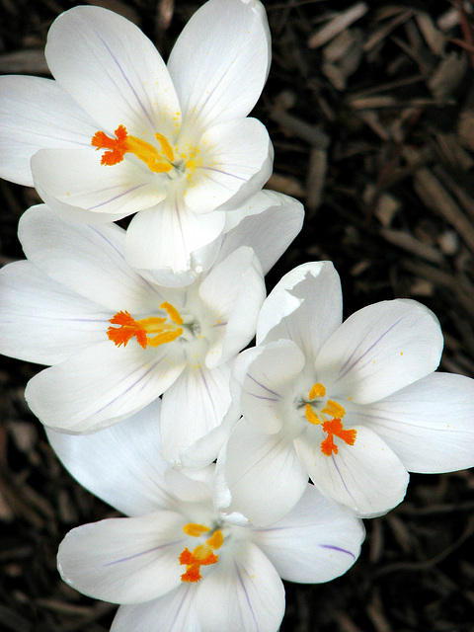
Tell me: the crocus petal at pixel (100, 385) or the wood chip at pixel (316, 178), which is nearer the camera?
The crocus petal.

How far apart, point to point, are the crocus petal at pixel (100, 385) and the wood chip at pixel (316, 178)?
7.1 centimetres.

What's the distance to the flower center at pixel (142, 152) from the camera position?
19.2 centimetres.

